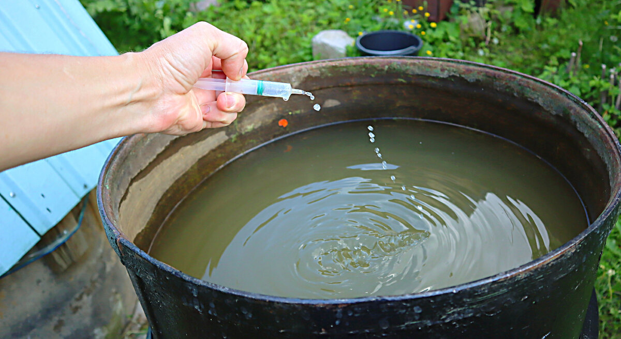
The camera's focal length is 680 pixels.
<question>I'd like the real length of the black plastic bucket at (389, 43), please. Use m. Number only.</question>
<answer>0.29</answer>
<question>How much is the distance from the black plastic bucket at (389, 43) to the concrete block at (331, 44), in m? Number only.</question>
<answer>0.27</answer>
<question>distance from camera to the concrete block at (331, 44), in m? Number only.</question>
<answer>3.07</answer>
